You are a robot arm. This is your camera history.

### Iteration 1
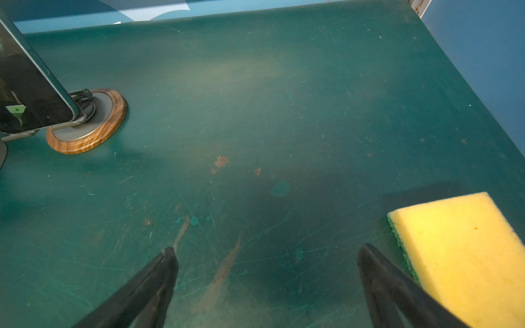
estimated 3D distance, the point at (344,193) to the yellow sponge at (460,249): 8.1 cm
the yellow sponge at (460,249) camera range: 12.9 cm
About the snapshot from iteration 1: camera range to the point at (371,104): 21.9 cm

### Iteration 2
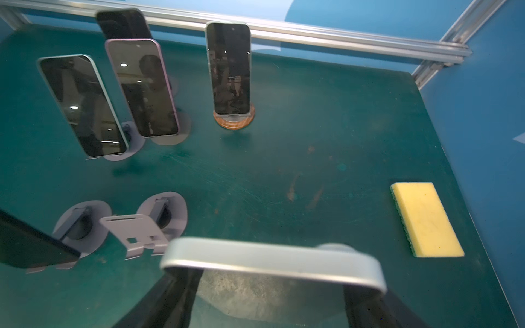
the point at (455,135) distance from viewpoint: 41.0 cm
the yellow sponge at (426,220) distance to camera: 30.9 cm
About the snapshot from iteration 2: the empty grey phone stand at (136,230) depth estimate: 24.0 cm
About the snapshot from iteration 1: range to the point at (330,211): 16.8 cm

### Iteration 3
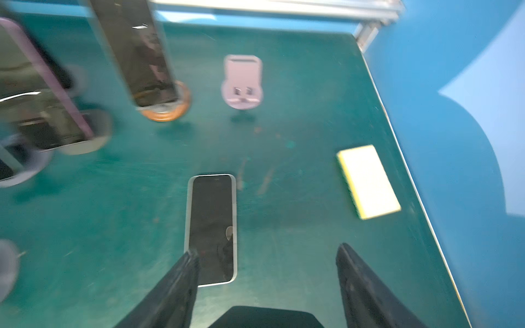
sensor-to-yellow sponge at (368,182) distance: 32.6 cm
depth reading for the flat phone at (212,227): 28.4 cm
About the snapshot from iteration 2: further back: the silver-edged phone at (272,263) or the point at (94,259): the point at (94,259)
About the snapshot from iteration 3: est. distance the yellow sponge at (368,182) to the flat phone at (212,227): 27.4 cm
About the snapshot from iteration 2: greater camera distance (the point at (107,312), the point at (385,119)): the point at (385,119)
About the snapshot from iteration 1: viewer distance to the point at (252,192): 18.1 cm
